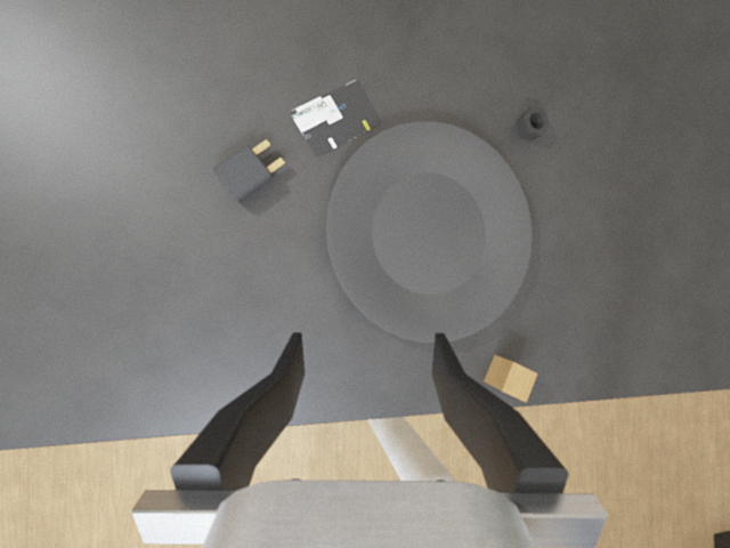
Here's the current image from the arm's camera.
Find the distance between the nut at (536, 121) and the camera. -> around 15.9 inches
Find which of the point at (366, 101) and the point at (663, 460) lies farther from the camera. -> the point at (663, 460)
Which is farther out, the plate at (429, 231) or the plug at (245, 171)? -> the plate
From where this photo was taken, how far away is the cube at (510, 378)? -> around 14.1 inches
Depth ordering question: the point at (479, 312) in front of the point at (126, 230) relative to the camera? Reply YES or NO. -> NO
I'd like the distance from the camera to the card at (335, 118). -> around 13.9 inches
